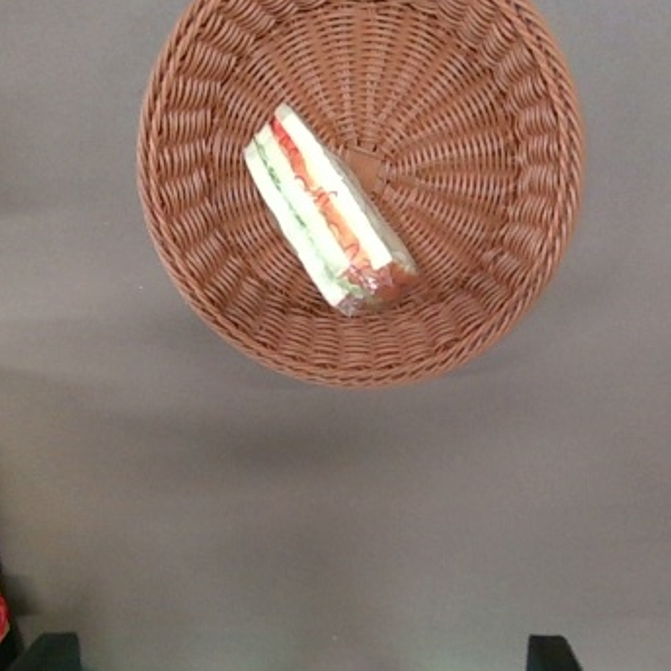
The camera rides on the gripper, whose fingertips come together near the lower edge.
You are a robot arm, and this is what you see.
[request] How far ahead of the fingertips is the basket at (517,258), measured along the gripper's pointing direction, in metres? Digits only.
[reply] 0.385
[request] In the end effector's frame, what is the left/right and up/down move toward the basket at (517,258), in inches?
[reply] right by 4.7 / up by 3.6
